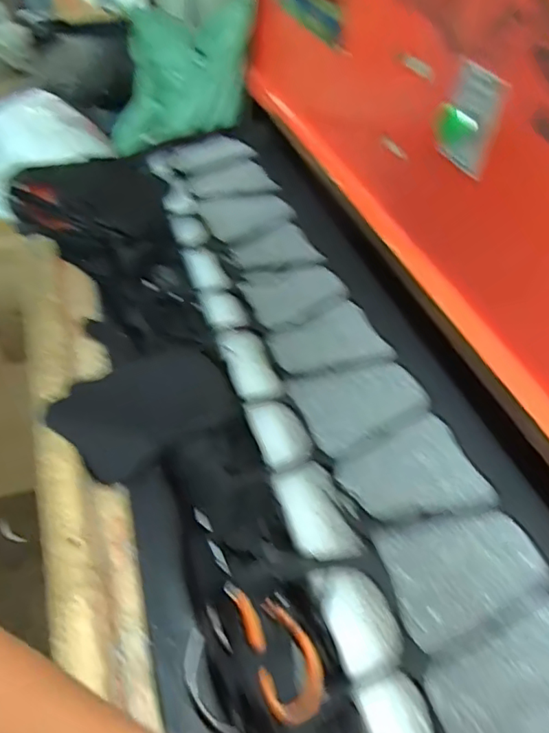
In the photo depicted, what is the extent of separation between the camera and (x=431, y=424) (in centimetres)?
58.3

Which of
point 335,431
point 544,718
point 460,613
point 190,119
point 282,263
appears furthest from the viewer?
point 190,119

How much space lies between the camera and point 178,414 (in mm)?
574

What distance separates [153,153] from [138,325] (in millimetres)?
413

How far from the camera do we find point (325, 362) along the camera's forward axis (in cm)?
63.8

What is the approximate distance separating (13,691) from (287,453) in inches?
12.34

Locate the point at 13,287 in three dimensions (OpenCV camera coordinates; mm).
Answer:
(-871, -263, 1787)

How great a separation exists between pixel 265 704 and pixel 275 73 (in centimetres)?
99.6

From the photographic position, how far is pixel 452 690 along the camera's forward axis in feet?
1.36

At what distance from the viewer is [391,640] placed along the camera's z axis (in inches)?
17.19

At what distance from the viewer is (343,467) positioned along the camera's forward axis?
0.54 metres

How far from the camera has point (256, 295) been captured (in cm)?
71.8

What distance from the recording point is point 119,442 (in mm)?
541

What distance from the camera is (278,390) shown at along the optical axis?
606 millimetres

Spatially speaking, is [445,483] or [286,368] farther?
[286,368]

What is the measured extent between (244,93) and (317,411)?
0.79 metres

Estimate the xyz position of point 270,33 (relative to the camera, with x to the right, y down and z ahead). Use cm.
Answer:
(-0.9, -58.6, 96.9)

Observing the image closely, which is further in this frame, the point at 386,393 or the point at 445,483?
the point at 386,393

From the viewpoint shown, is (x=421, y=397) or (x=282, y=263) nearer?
(x=421, y=397)

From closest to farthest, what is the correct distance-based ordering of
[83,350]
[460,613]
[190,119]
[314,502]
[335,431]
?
[460,613]
[314,502]
[335,431]
[83,350]
[190,119]

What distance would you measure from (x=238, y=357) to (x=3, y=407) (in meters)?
1.69

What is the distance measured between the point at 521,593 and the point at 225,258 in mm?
523

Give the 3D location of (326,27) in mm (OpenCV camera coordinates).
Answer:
(84, -557, 911)
